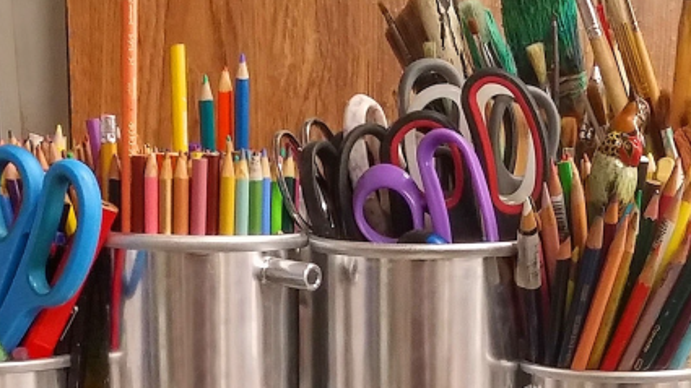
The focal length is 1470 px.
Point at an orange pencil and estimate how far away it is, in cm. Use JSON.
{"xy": [129, 81], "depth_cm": 70.3}
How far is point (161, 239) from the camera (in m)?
0.68
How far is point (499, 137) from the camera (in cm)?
70.4
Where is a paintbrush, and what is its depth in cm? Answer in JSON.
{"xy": [587, 13], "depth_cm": 77.9}
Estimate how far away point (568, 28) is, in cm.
78.2
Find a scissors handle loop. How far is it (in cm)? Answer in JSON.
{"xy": [41, 244], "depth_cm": 66.9}
